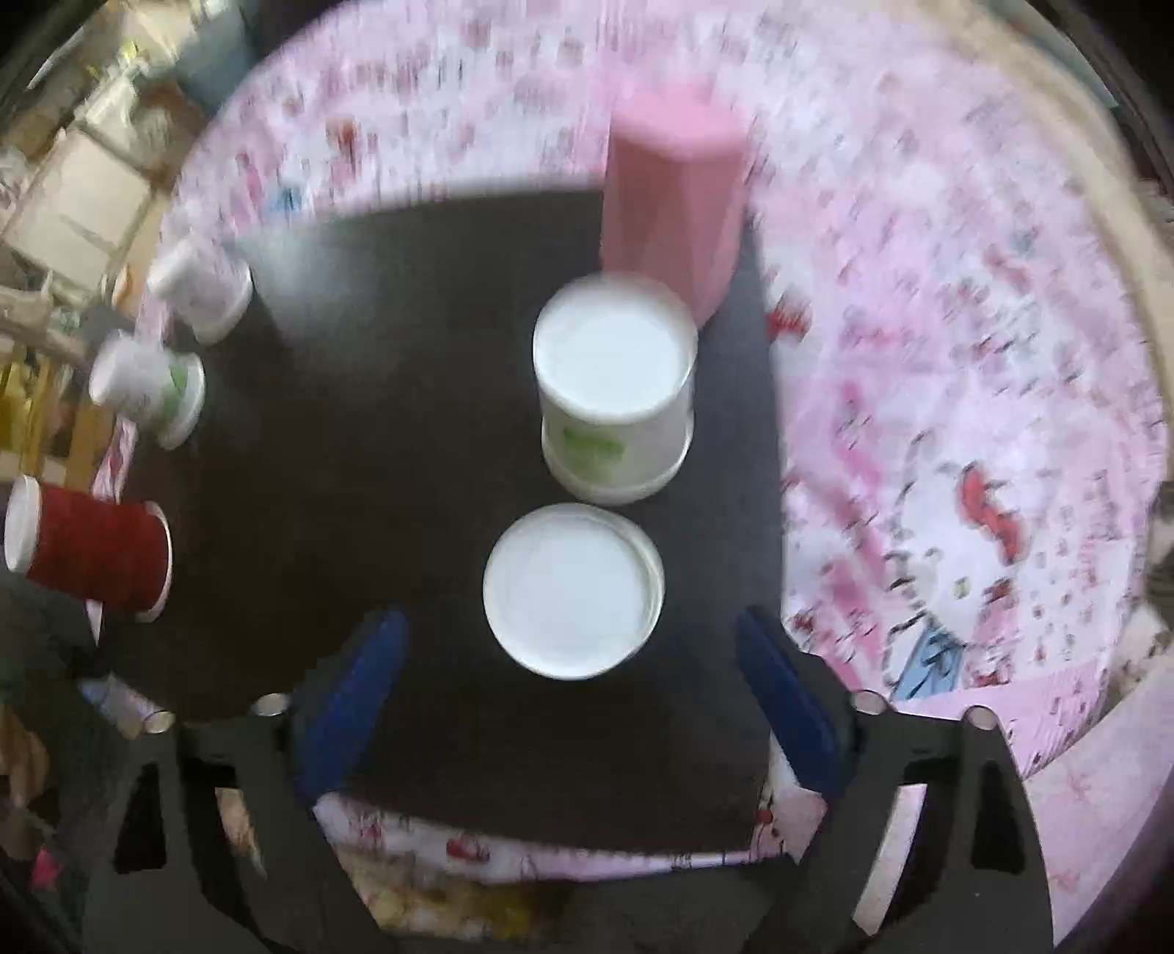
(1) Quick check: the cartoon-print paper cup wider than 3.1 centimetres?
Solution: yes
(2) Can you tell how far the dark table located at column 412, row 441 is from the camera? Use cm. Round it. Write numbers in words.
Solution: twenty-three centimetres
